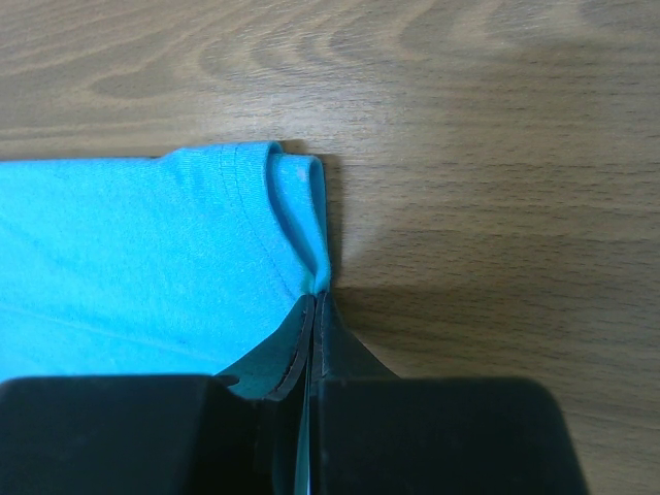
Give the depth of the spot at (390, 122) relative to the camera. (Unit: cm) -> 13 centimetres.
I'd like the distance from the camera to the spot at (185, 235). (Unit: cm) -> 17 centimetres.
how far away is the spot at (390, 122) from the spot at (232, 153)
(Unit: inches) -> 2 inches.
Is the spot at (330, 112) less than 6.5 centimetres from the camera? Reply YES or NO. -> NO.
